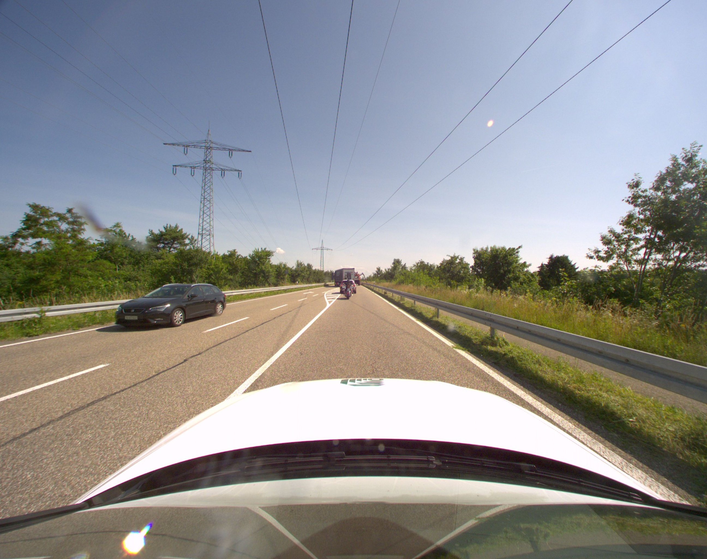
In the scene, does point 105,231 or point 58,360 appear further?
point 105,231

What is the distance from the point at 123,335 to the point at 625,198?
22.0 metres

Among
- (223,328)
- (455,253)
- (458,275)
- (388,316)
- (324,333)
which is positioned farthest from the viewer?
(455,253)

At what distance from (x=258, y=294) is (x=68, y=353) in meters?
18.4

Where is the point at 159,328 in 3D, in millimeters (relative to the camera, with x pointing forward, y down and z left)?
(8522, 1608, 6419)

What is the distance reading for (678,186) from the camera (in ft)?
39.1

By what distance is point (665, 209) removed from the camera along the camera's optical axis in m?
11.5

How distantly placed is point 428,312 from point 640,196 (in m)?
12.1

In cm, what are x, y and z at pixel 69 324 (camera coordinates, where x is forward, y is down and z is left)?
(831, 144, 908)

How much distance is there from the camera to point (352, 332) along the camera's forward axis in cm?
745

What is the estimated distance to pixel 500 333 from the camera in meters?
5.95

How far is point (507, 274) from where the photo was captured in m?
26.3

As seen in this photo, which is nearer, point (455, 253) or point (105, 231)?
point (105, 231)

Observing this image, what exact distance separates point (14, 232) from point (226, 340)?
1644cm

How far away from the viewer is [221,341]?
21.7 ft

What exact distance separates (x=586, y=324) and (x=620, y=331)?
1.75 metres

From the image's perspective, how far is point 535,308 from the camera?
32.2 feet

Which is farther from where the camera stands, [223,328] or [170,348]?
[223,328]

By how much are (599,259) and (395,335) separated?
59.1 ft

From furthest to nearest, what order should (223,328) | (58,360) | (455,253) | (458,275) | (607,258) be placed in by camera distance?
1. (455,253)
2. (458,275)
3. (607,258)
4. (223,328)
5. (58,360)

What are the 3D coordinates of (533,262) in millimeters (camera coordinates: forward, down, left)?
(26940, -1510, -17806)

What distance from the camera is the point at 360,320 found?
9.78 meters

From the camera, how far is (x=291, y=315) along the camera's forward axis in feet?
37.8
